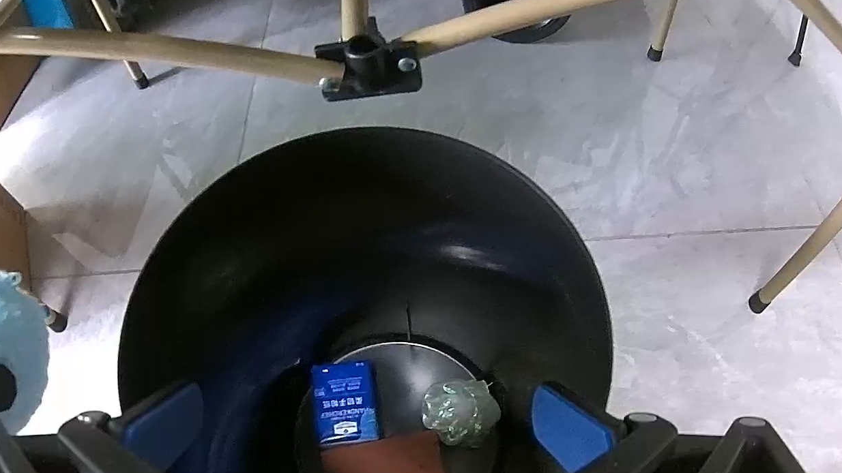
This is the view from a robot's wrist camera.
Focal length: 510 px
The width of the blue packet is 5.4cm.
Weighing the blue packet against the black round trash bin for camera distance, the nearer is the black round trash bin.
